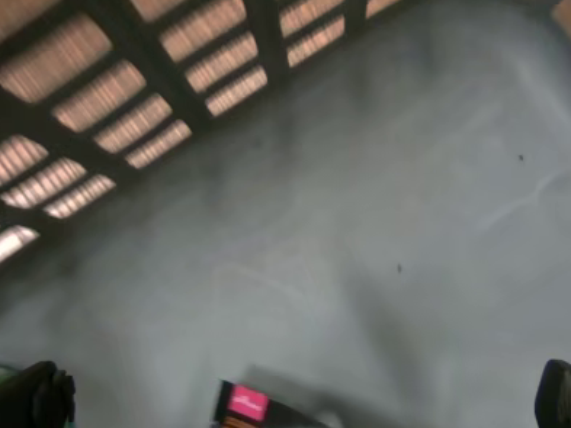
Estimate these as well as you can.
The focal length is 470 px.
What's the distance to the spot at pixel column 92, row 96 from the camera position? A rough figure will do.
About 6 inches

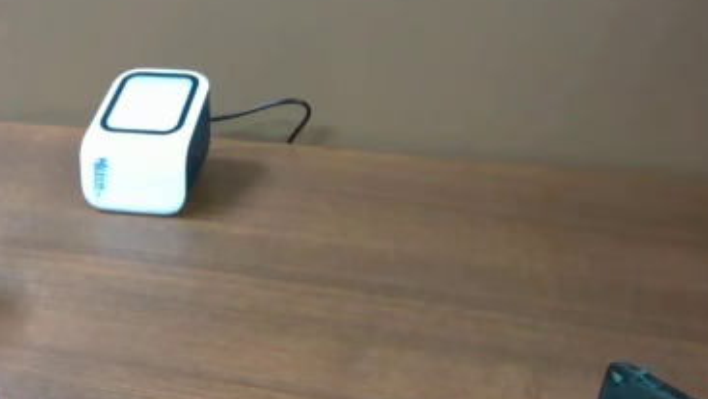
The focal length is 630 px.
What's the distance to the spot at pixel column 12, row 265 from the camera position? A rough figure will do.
About 17 inches

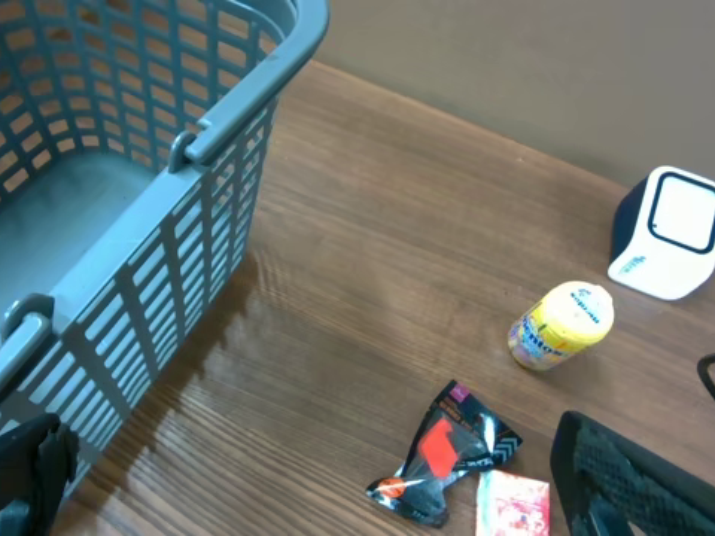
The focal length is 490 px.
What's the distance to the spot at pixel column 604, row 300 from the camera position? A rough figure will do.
About 18 inches

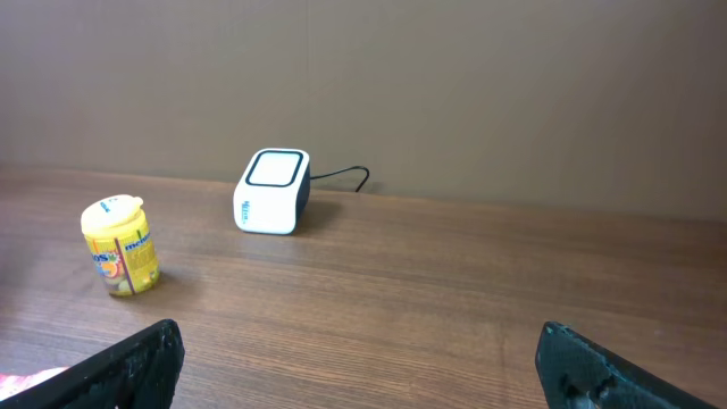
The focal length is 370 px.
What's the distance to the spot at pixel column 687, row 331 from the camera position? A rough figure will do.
About 14 inches

